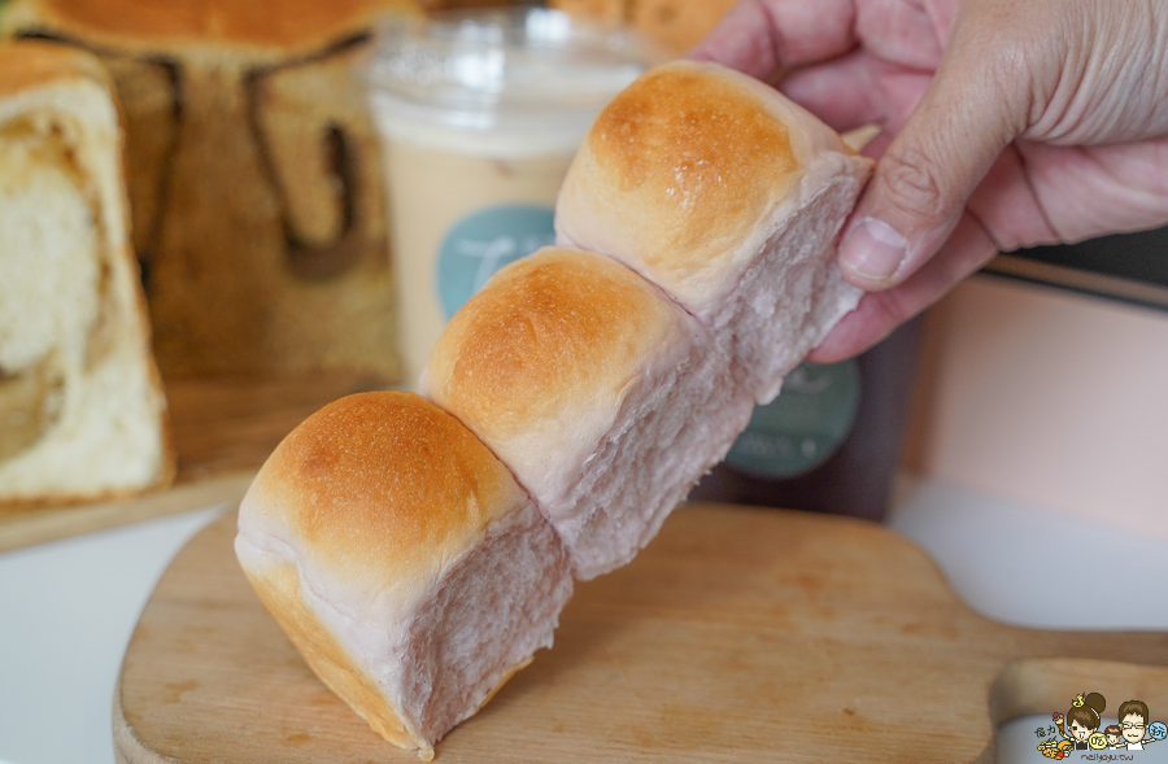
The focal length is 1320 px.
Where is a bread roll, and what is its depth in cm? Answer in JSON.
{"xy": [401, 563], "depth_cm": 22.8}
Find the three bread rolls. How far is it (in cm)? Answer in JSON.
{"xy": [559, 401], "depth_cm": 23.1}
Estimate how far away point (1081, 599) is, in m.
0.314
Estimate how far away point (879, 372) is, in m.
0.316
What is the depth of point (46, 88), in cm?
31.2
